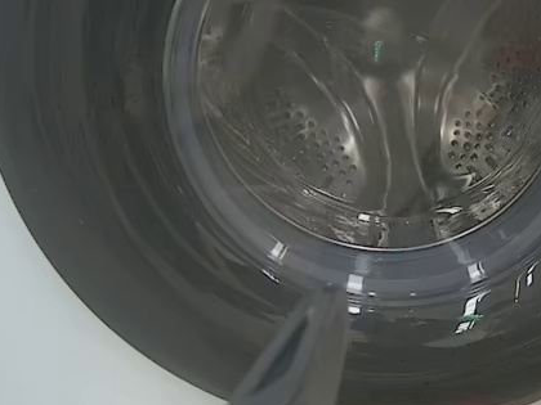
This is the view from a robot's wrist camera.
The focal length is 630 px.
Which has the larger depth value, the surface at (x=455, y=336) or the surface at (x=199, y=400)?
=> the surface at (x=199, y=400)
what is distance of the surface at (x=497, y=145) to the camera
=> 47.8 cm
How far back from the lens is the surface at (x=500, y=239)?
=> 49.5 cm
